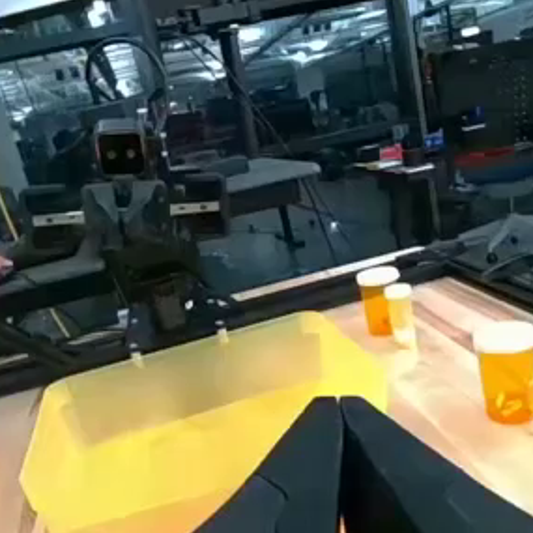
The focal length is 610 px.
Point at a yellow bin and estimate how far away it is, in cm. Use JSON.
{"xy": [139, 466], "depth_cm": 38.2}
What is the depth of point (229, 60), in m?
1.436
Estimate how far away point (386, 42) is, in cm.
351.3
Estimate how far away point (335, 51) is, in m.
3.482
